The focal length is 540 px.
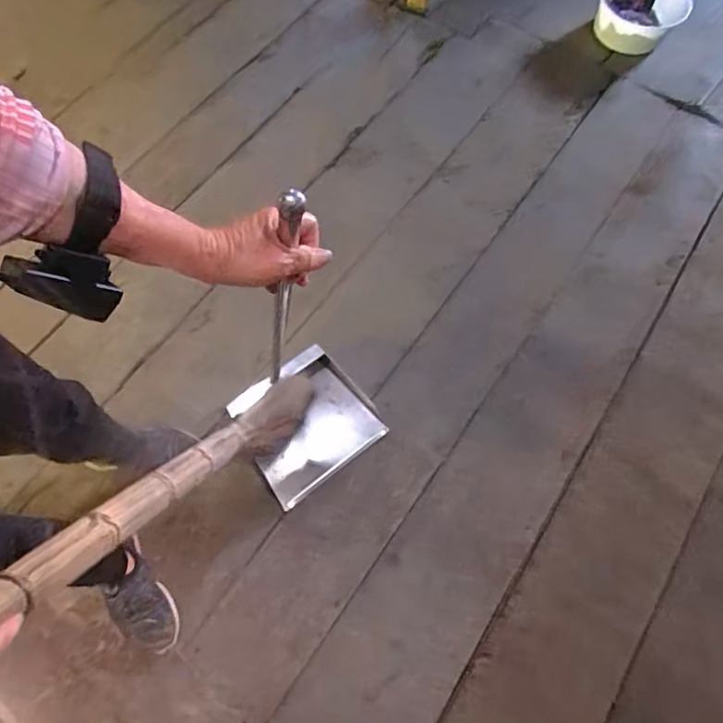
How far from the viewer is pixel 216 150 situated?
5.672 feet

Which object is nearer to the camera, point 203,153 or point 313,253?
point 313,253

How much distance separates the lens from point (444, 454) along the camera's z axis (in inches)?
44.19

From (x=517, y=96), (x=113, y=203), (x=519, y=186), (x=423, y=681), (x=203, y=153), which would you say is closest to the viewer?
(x=113, y=203)

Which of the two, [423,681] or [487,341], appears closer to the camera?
[423,681]

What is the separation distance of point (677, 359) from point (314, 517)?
0.839 metres

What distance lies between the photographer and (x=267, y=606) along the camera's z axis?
97.3 centimetres

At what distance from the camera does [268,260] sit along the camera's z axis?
1.394 feet

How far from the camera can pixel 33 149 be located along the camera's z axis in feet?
0.974

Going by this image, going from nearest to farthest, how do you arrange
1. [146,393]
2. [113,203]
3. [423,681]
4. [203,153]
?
[113,203] < [423,681] < [146,393] < [203,153]

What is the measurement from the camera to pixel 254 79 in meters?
1.776

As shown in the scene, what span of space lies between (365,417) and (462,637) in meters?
0.432

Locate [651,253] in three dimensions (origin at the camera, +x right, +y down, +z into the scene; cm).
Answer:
(66.7, -25.0, 128.2)

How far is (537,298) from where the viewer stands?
126.0cm

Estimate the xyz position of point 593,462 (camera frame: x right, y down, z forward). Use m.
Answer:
(0.453, 0.197, 1.096)

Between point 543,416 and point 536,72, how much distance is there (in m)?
1.020

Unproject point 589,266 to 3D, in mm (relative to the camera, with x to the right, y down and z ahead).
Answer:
(527, -222, 1284)

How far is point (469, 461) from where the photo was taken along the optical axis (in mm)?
1118

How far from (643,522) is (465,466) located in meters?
0.334

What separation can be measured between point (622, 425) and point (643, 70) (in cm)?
104.4

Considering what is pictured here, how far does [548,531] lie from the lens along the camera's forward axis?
1059mm

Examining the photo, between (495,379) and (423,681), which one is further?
(495,379)

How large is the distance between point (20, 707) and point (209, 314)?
2.441ft
